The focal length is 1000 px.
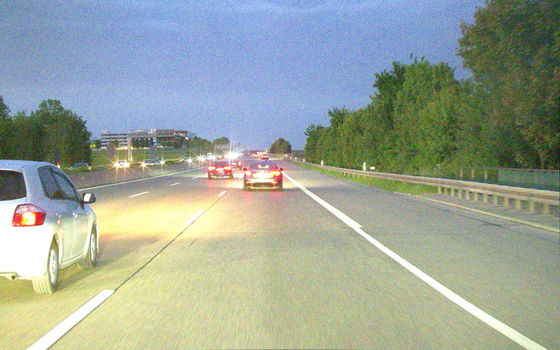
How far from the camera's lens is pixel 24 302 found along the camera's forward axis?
31.3 ft

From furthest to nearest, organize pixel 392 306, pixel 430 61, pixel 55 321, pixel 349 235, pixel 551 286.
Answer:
pixel 430 61 > pixel 349 235 > pixel 551 286 > pixel 392 306 > pixel 55 321

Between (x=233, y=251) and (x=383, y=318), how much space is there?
704cm

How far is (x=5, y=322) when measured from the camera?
9.26 metres

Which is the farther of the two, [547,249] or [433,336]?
[547,249]

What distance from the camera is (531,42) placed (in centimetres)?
3885

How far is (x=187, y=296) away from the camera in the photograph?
439 inches

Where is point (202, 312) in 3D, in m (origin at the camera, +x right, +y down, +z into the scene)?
(-0.75, 1.40, 9.97)

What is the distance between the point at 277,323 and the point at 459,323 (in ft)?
5.54

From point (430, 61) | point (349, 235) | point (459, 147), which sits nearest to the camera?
point (349, 235)

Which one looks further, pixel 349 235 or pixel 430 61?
pixel 430 61

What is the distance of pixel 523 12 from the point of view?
39.3 meters

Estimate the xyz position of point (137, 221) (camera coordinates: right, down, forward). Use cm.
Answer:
(-340, 120, 2424)

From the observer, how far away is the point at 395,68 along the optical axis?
78.1m

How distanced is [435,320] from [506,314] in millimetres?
883

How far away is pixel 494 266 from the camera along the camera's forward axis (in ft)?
46.4

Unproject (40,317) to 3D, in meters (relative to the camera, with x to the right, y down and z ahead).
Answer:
(-2.27, 1.39, 9.57)

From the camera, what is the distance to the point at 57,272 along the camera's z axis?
11.2 m

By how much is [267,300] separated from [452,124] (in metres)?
46.4

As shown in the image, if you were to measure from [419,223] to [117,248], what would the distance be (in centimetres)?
883

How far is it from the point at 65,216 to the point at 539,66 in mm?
34798

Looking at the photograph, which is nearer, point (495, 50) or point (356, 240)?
point (356, 240)

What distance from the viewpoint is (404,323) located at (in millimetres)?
9230
